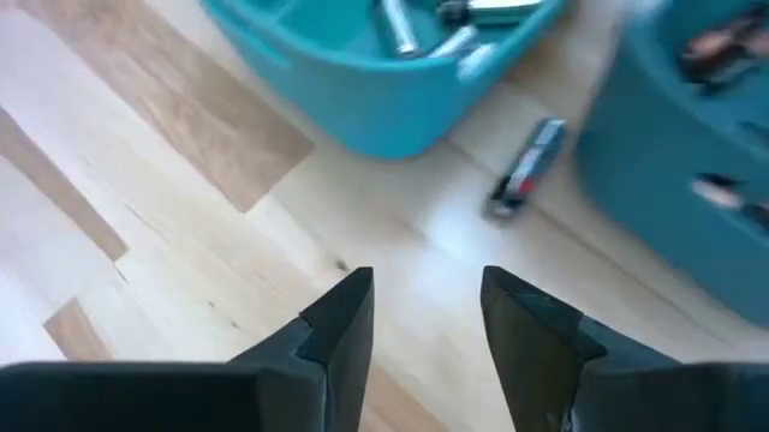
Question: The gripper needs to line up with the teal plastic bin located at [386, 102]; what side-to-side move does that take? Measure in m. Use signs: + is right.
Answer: -0.011

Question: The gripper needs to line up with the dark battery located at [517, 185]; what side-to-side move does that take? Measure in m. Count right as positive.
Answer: 0.046

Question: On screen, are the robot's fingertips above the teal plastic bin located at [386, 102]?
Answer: no

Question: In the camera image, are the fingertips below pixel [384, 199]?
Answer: yes

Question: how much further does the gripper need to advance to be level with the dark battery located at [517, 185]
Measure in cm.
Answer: 6.8

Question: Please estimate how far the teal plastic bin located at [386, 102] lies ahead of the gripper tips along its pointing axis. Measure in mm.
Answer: 25

